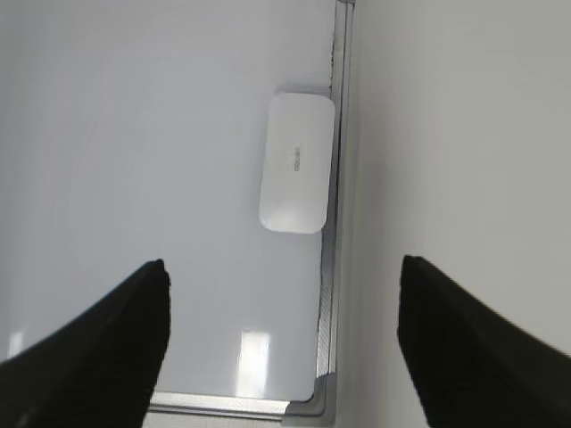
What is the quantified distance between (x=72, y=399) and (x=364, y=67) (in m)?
0.42

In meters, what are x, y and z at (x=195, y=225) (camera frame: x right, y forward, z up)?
(-0.089, 0.426, -0.027)

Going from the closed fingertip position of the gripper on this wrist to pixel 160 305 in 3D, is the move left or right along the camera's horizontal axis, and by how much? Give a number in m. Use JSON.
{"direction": "left", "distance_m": 0.030}

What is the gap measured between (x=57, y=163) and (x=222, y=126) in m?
0.17

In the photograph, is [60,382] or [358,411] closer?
[60,382]

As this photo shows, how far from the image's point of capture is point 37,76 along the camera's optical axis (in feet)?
1.49

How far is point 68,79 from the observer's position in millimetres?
452

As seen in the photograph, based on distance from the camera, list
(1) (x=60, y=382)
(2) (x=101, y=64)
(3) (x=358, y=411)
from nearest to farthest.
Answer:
(1) (x=60, y=382) < (3) (x=358, y=411) < (2) (x=101, y=64)

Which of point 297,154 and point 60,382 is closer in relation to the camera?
point 60,382

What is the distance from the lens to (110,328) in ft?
0.27

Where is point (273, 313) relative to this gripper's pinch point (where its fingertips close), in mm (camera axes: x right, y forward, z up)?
(-12, 288, -83)

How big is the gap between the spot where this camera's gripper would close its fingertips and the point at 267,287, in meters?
0.30

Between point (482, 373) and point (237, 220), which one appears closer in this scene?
point (482, 373)

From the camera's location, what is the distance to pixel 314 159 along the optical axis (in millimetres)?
428

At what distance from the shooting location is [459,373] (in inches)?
3.45

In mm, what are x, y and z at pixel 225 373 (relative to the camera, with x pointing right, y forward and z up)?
(-57, 405, -162)

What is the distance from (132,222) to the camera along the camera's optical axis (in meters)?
0.43

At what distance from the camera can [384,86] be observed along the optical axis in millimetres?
392

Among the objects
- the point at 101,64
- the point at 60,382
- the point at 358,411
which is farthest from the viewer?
the point at 101,64

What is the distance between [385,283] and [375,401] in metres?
0.10

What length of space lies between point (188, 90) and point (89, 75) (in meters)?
0.10

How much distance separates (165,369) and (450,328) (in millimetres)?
373

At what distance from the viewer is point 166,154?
1.434 ft

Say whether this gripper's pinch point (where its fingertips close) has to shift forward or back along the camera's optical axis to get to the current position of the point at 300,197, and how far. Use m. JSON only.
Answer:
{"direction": "forward", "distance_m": 0.303}

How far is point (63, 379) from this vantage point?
0.07 metres

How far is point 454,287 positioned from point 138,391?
0.07 m

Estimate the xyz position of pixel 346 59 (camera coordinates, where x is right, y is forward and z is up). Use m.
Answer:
(0.060, 0.445, 0.141)
